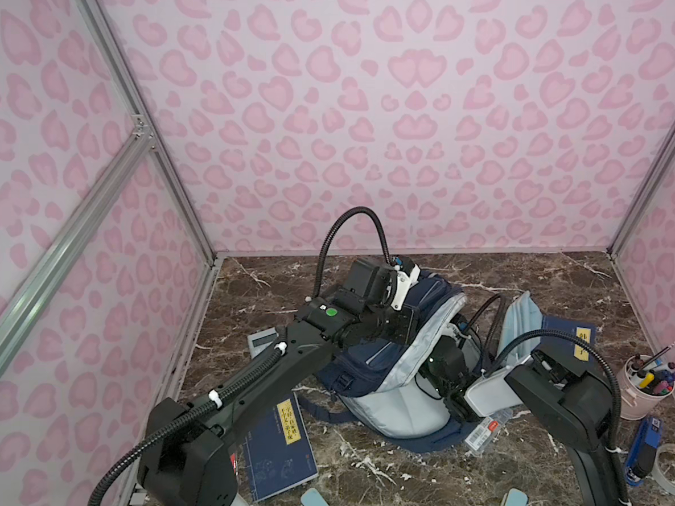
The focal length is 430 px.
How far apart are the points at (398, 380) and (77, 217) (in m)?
0.634
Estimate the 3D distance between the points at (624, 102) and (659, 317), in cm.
54.1
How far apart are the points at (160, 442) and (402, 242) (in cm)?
90.4
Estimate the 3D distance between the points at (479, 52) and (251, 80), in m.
0.477
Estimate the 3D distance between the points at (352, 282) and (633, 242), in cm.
93.9
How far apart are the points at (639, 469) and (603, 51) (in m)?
0.821
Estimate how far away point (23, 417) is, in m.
0.658
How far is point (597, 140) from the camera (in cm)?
100.8
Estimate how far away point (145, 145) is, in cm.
90.6
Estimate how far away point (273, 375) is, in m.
0.499
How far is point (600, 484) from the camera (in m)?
0.597
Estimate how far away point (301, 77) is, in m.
0.899
